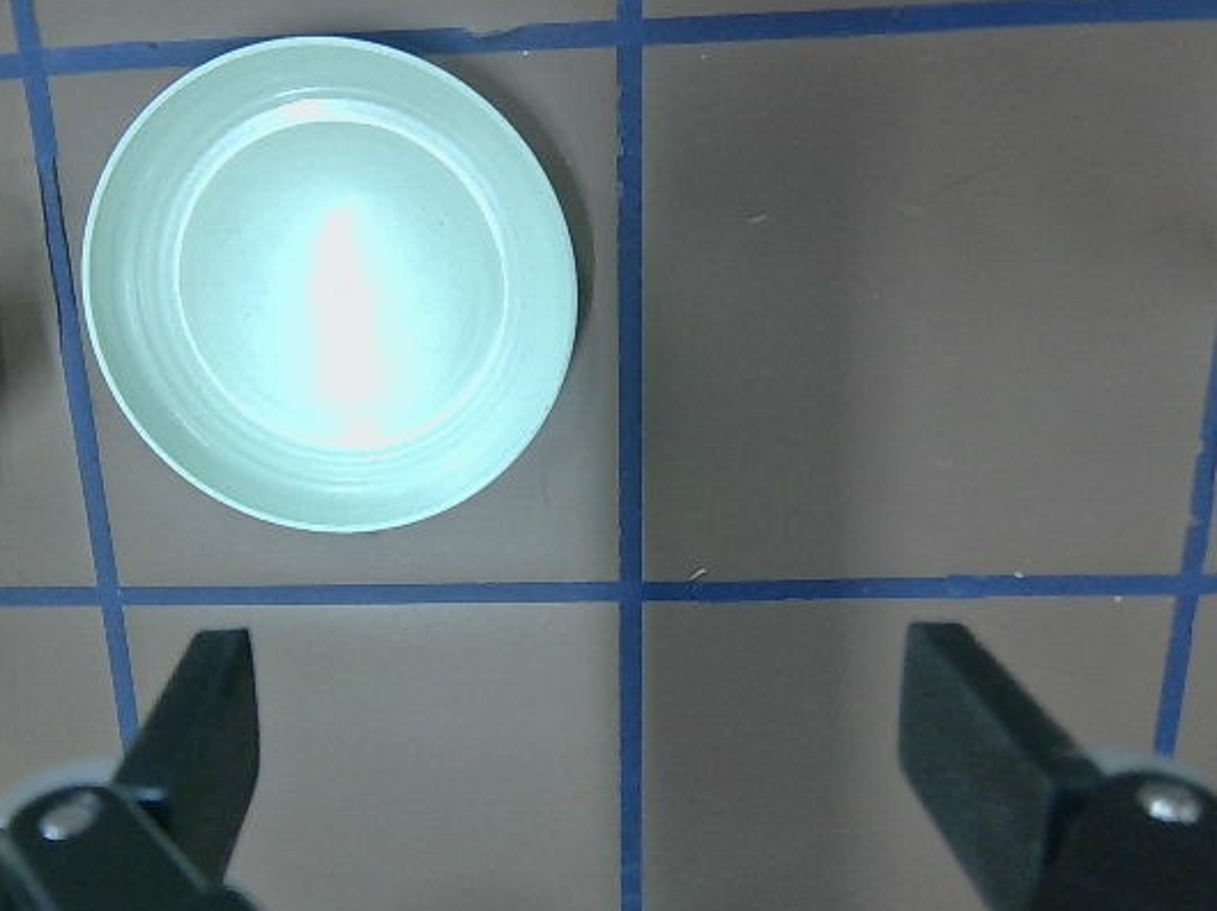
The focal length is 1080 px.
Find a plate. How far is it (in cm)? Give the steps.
Location: (330, 277)
Opposite edges: (83, 284), (576, 284)
Span in pixels = 576 - 83 = 493 px
True span ≈ 19.6 cm
Distance from the camera = focal length · true span / span in pixels = 1080 · 19.6 / 493 = 42.9 cm
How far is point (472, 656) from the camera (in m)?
0.490
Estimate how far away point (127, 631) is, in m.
0.498
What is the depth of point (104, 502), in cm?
48.1
